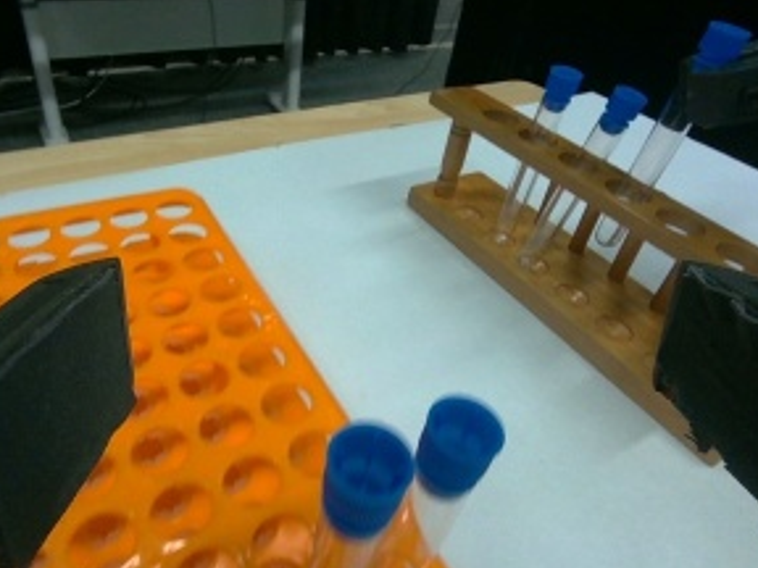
Suppose a laser rangefinder on the camera measures both. Which reflection returns later, the blue cap located at (461,435) or the blue-capped test tube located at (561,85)?
=> The blue-capped test tube
If a depth image from this camera shows near things brighter, would the blue-capped test tube appear brighter than the blue cap located at (461,435)?
=> No
In a NumPy image array indexed as img[row, col] with row 0 at the top, is the row index of the blue-capped test tube larger than that of the blue cap located at (461,435)?
=> No
Pulling the blue-capped test tube toward the side edge of the photo it's farthest from: right or left?
=> Left
If the robot collected items in top-down order as shown in the photo, which of the blue-capped test tube or the blue cap located at (461,435) would be collected later?
=> The blue cap
